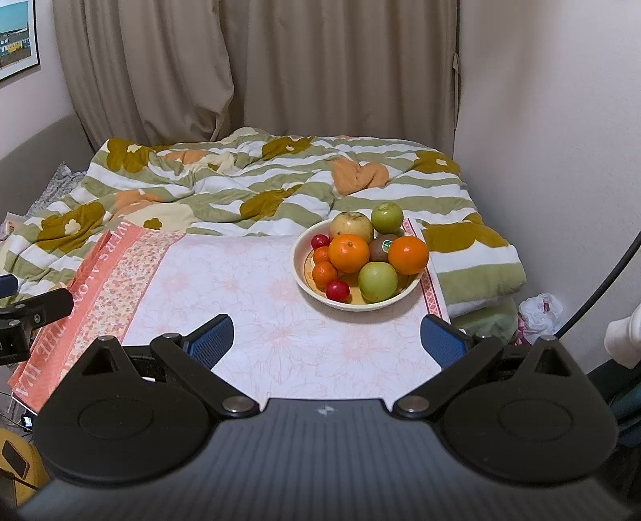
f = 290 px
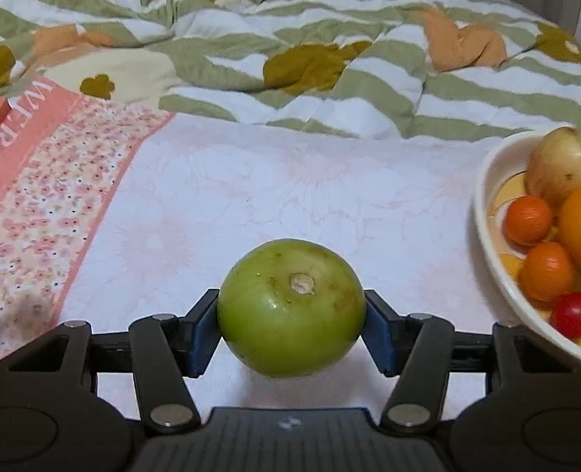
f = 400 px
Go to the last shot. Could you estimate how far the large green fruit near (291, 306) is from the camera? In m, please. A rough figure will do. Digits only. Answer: 0.11
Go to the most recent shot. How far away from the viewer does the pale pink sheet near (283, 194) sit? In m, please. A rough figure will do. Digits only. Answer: 0.28
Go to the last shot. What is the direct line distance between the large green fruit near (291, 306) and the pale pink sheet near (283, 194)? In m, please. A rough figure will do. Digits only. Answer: 0.18
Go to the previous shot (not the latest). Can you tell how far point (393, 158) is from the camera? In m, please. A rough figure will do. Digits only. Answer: 1.11
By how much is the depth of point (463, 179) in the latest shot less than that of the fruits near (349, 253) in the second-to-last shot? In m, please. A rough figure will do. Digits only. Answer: 0.12
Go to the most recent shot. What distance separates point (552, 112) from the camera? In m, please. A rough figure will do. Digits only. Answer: 0.62
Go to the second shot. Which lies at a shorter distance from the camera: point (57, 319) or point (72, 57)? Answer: point (57, 319)
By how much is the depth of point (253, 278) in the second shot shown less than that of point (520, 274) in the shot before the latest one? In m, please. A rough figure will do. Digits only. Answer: 0.45
